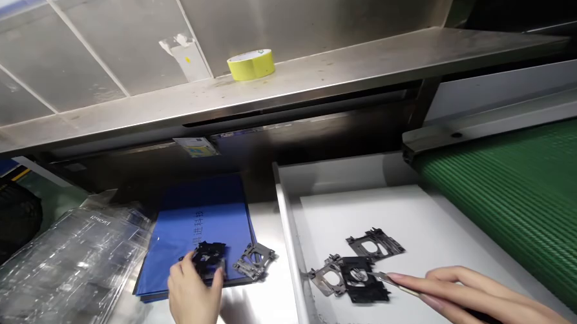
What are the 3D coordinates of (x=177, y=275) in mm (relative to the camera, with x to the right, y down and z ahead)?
(-189, 255, 335)

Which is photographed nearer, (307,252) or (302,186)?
(307,252)

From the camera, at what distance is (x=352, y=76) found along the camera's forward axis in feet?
0.951

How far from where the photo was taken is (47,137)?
0.923 feet

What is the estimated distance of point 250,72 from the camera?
1.116 ft

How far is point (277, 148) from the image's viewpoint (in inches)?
26.60

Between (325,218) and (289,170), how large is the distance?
0.571 ft

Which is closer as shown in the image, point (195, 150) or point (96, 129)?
point (96, 129)

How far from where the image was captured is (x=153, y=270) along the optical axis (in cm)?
44.2

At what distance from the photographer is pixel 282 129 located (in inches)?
23.99

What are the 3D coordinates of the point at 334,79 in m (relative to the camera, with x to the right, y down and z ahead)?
(0.062, -0.153, 0.293)

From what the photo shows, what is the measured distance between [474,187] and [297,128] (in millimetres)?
375

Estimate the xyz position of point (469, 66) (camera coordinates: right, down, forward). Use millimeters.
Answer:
(215, -159, 296)

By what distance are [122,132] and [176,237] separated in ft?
1.315

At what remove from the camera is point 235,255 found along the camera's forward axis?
0.467 m

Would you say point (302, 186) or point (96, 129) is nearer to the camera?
point (96, 129)

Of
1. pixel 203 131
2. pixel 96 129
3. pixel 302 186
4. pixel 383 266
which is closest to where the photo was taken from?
pixel 96 129

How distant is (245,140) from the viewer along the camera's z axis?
0.618 metres

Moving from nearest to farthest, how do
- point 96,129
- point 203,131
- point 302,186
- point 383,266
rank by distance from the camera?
point 96,129
point 383,266
point 203,131
point 302,186

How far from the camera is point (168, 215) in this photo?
0.564 meters

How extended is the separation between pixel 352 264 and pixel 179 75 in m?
0.614

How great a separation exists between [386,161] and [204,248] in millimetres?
530

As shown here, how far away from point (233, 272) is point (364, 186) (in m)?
0.421
